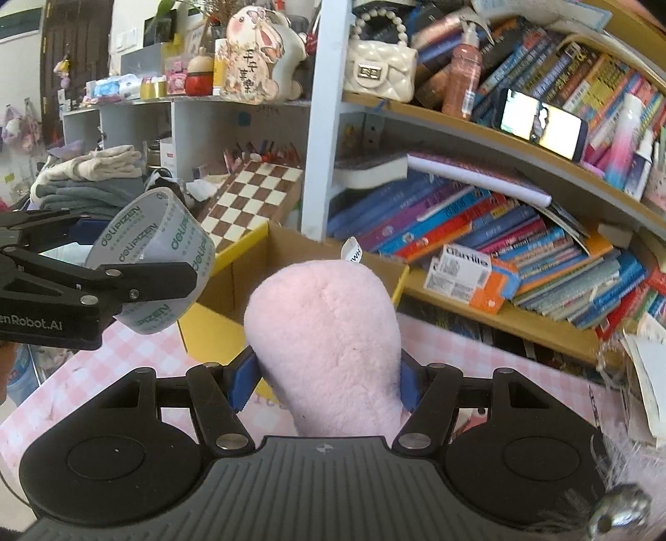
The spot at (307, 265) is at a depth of 13.3 centimetres.
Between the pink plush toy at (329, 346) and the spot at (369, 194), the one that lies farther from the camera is the spot at (369, 194).
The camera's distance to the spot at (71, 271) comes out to 9.6 centimetres.
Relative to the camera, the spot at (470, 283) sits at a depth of 47.8 centimetres.
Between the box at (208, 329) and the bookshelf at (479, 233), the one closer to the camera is the box.
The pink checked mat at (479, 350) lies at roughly 46.8 centimetres from the camera.
